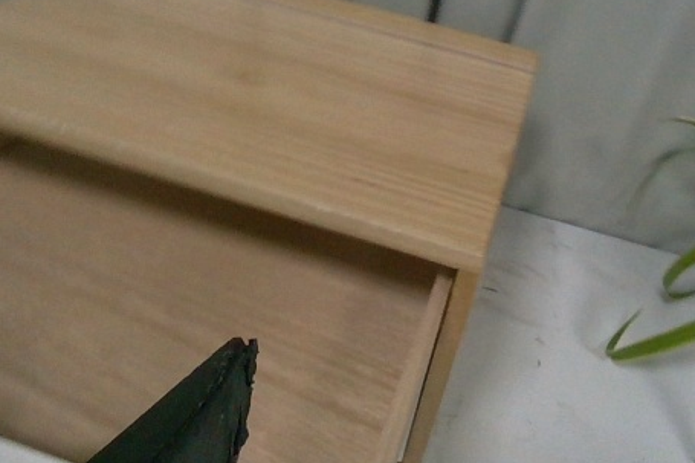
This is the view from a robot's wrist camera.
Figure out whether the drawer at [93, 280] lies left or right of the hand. left
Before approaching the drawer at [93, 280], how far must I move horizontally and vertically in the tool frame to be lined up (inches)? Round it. left: 7 and down: 5
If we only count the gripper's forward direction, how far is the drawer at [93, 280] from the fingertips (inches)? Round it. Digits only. 7
